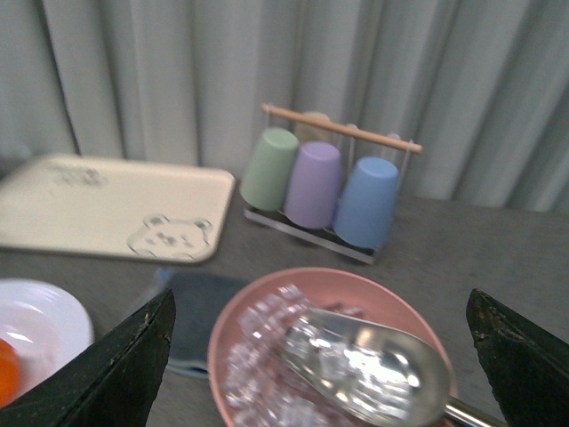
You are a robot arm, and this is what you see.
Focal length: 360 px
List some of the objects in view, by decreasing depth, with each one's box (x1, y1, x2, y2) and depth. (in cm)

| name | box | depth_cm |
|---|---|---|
| gray curtain | [0, 0, 569, 212] | 61.9 |
| cream bear cutting board | [0, 155, 235, 263] | 58.7 |
| cup drying rack | [244, 103, 422, 264] | 55.9 |
| green cup | [240, 127, 300, 212] | 52.2 |
| purple cup | [284, 141, 341, 230] | 48.0 |
| blue cup | [333, 157, 398, 249] | 46.1 |
| dark gray cloth | [156, 269, 249, 377] | 43.5 |
| white plate | [0, 278, 94, 395] | 38.4 |
| pink round bowl | [207, 268, 456, 427] | 37.3 |
| clear ice cube | [278, 284, 305, 302] | 36.0 |
| clear ice cube | [263, 294, 286, 313] | 35.3 |
| clear ice cube | [238, 307, 267, 337] | 33.7 |
| clear ice cube | [284, 324, 319, 360] | 32.2 |
| clear ice cube | [318, 342, 349, 381] | 30.5 |
| metal scoop | [280, 309, 507, 427] | 29.2 |

